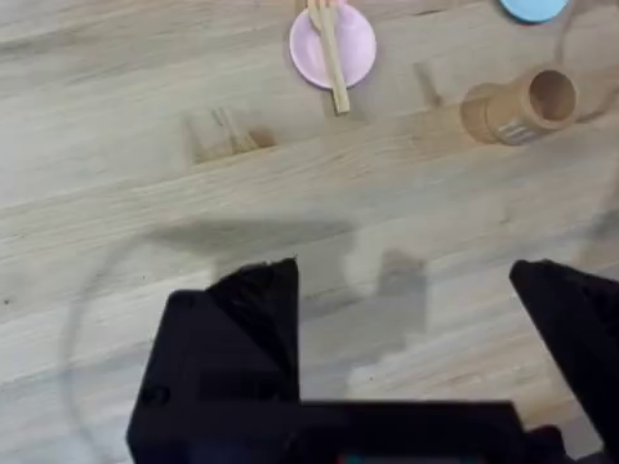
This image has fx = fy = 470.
Would the brown container at (x=533, y=107) make it through a 67mm-wide passage? Reply YES or NO.
YES
How much is the distance from the brown container at (x=533, y=107) to the pink plate at (x=356, y=34)? I need it in millimetres. Tell me briefly.
173mm or so.
